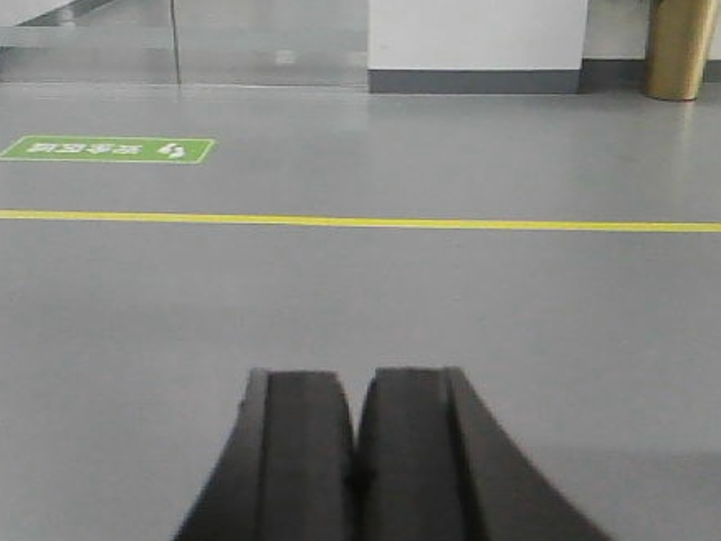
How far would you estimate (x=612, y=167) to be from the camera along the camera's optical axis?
8.988 ft

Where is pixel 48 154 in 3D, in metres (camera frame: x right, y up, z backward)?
(-1.111, 0.414, -2.907)

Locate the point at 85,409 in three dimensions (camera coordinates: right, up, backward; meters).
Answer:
(-0.530, -0.267, -1.608)

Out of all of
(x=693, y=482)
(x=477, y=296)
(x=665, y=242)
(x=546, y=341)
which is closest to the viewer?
(x=693, y=482)

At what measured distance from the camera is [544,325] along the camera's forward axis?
1.86 metres

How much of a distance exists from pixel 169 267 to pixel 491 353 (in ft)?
2.87

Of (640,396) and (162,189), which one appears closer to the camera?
(640,396)

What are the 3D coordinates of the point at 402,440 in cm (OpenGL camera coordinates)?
(0.6, -2.5, -12.1)

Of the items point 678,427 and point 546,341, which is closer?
point 678,427

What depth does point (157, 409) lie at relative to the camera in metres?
1.61

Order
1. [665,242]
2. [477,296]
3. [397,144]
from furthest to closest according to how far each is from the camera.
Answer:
1. [397,144]
2. [665,242]
3. [477,296]

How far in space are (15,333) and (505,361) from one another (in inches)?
42.44

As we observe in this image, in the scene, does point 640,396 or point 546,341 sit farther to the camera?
point 546,341

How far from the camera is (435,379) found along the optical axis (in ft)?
0.49

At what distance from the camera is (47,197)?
8.358 ft

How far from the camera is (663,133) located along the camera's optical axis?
3.05 meters

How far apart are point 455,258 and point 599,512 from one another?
35.77 inches

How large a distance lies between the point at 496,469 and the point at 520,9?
3620 millimetres

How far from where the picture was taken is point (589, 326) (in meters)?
1.86

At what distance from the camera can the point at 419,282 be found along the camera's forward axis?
2.04m

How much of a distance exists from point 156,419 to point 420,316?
641mm

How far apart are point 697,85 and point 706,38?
197mm

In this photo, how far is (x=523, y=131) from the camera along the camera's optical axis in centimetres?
311.1
